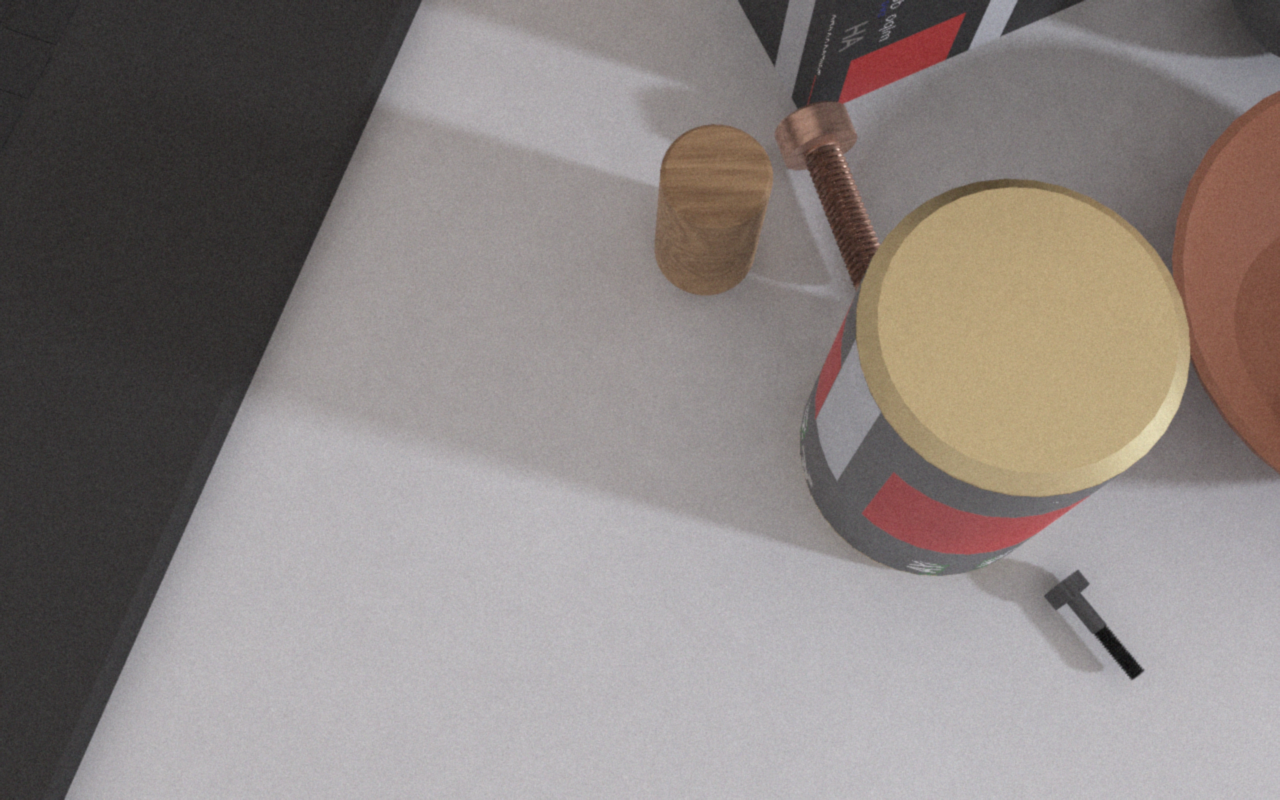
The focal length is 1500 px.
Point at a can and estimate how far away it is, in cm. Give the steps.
Pixel: (991, 375)
Endpoints: (885, 237), (1076, 505)
Apparent span = √((1076 − 885)² + (505 − 237)²) = 329 px
True span ≈ 7.3 cm
Depth = focal length × true span ÷ apparent span = 1500 × 7.3 ÷ 329 = 33.3 cm
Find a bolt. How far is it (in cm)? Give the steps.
Pixel: (1092, 620)
Endpoints: (1060, 582), (1138, 675)
Apparent span = √((1138 − 1060)² + (675 − 582)²) = 121 px
True span ≈ 3.3 cm
Depth = focal length × true span ÷ apparent span = 1500 × 3.3 ÷ 121 = 40.9 cm
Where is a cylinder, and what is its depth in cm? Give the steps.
Pixel: (711, 208)
Endpoints: (658, 199), (763, 220)
Apparent span = √((763 − 658)² + (220 − 199)²) = 107 px
True span ≈ 2.8 cm
Depth = focal length × true span ÷ apparent span = 1500 × 2.8 ÷ 107 = 39.3 cm
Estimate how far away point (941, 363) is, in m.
0.325
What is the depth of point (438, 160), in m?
0.456
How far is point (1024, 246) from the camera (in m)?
0.334
